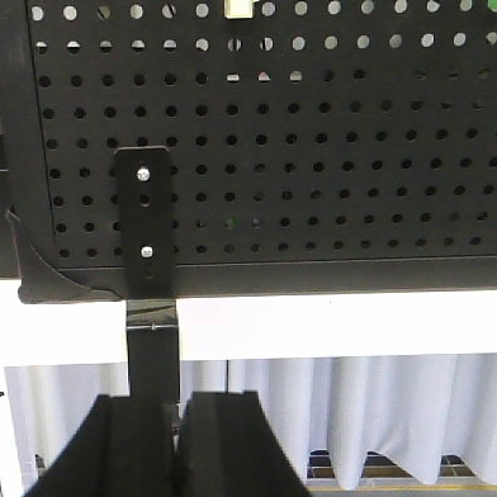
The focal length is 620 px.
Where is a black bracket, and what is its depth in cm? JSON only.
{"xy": [141, 167], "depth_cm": 33.5}
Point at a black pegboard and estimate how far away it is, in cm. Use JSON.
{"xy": [365, 129], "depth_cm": 33.1}
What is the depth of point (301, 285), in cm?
37.5
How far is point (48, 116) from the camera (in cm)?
32.7
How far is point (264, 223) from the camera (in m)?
0.355
